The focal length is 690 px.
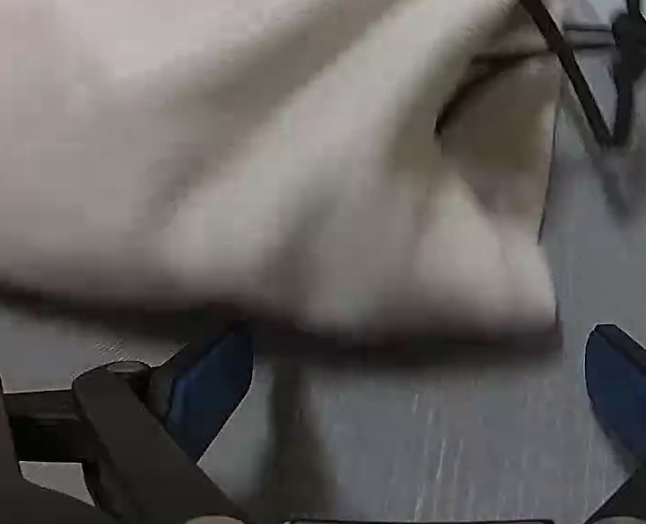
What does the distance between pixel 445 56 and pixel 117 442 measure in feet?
0.341

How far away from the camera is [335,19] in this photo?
0.477ft

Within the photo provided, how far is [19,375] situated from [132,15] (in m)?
0.124

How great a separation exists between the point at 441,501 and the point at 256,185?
0.296 feet

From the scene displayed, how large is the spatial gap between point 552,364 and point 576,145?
0.218 ft

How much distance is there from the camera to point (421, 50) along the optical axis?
0.465 feet

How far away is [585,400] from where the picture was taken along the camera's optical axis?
0.169 m

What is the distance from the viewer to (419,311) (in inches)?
6.41

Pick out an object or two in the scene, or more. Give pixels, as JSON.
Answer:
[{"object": "black cord", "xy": [635, 41]}]

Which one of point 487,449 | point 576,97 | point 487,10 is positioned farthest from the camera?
point 576,97

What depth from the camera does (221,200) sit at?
0.504 ft

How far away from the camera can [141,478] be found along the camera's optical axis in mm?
73

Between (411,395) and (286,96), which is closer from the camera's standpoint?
(286,96)

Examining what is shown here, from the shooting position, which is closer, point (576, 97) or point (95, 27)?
point (95, 27)

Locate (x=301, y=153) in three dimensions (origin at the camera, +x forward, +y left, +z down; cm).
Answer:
(14.7, 0.5, -2.3)

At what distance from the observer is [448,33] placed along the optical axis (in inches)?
5.56

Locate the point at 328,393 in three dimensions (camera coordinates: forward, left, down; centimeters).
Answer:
(18.7, -0.1, 3.5)

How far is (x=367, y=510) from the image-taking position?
171 mm
